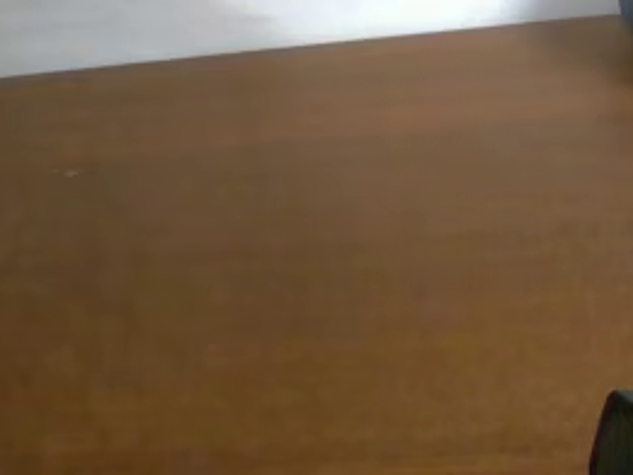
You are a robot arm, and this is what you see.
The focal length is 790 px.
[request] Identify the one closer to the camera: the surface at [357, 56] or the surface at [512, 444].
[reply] the surface at [512, 444]
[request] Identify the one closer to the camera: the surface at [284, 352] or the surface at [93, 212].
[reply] the surface at [284, 352]
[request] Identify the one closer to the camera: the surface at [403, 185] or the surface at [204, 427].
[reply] the surface at [204, 427]
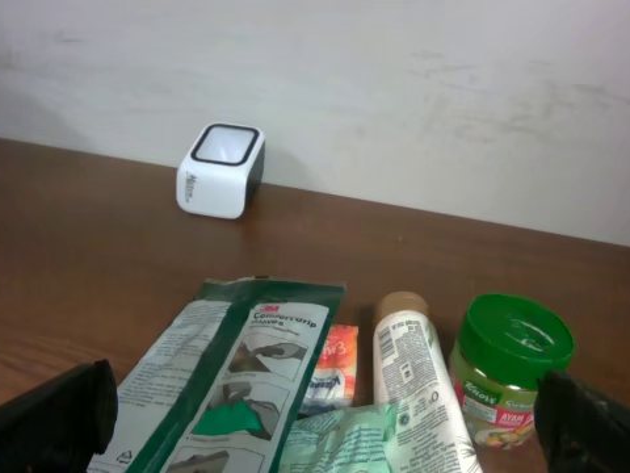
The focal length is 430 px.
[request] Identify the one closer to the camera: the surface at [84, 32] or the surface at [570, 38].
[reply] the surface at [570, 38]
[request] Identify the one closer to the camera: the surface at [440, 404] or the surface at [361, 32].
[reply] the surface at [440, 404]
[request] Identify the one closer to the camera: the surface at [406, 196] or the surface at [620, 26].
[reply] the surface at [620, 26]
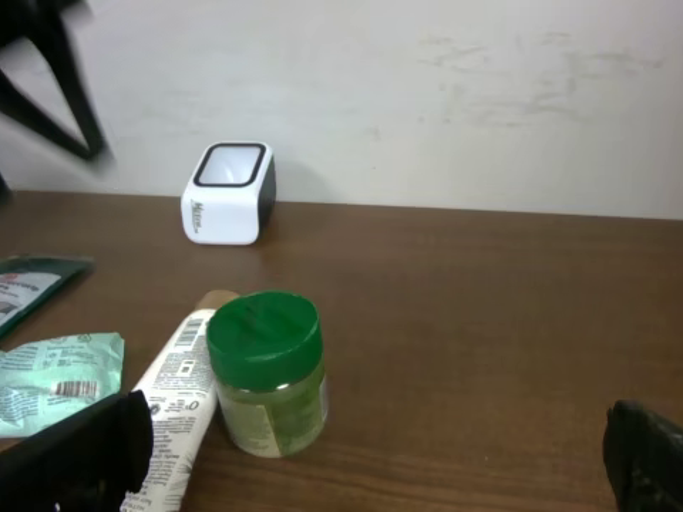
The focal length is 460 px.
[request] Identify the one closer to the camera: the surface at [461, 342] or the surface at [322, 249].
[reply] the surface at [461, 342]
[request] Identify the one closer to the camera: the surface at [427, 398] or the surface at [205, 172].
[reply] the surface at [427, 398]
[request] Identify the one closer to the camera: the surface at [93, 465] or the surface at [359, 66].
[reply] the surface at [93, 465]
